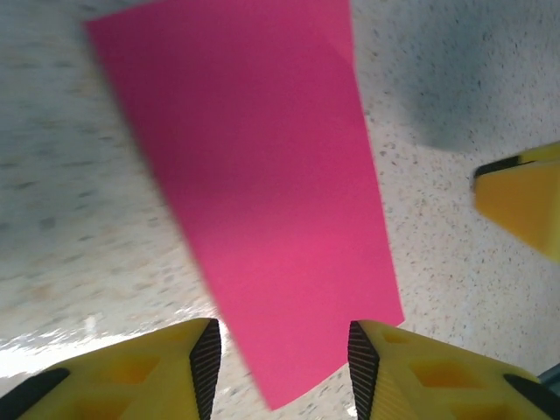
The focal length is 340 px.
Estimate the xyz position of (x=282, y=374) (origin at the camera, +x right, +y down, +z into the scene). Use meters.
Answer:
(0.001, 0.090, 0.184)

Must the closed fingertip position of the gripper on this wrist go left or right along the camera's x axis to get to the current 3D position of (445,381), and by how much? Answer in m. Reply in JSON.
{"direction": "right", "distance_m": 0.032}

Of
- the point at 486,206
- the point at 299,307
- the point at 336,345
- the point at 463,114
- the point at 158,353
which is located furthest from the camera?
the point at 463,114

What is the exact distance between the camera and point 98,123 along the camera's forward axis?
0.393 feet

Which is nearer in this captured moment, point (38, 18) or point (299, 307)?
point (38, 18)

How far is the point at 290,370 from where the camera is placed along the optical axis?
0.19 m

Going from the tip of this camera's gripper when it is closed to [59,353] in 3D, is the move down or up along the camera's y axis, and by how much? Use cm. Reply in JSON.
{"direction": "down", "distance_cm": 1.8}

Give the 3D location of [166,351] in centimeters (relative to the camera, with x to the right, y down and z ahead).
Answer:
(-2.3, 2.9, 7.0)

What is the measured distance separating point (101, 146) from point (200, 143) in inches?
1.47

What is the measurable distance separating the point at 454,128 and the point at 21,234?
0.25 m

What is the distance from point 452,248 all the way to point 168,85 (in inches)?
9.10

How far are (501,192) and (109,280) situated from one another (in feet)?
0.50

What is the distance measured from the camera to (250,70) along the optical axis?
148 millimetres

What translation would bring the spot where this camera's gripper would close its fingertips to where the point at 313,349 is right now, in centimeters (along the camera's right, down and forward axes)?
(1.8, 4.6, 10.1)

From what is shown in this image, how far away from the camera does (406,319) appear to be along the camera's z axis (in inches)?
9.42

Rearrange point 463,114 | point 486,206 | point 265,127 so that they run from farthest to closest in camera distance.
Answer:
point 463,114 > point 265,127 > point 486,206

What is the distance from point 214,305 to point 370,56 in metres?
0.15

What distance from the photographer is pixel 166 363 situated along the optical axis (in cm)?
6.5

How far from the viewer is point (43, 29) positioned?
0.353 ft

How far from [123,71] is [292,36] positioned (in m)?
0.08

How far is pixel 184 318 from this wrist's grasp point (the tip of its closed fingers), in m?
0.07

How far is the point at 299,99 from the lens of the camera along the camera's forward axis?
16.4cm

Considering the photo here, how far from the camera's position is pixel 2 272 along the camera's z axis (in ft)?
0.36

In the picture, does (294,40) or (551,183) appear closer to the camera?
(551,183)

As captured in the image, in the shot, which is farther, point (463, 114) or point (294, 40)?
point (463, 114)

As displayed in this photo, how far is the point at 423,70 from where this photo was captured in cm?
21.0

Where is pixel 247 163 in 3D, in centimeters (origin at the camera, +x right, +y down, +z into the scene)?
(-1.5, -2.1, 15.4)
